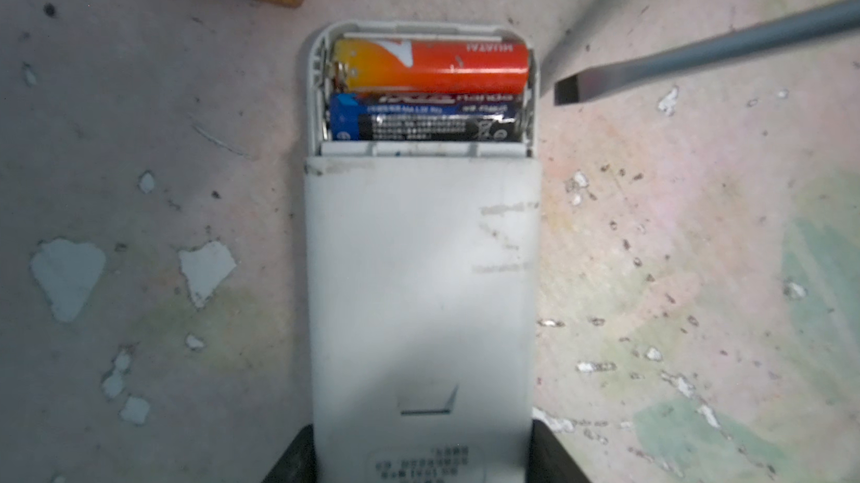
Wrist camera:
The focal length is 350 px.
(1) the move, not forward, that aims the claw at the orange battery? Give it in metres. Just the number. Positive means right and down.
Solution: (-0.003, -0.085)
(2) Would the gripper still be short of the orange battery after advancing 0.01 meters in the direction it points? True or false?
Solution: true
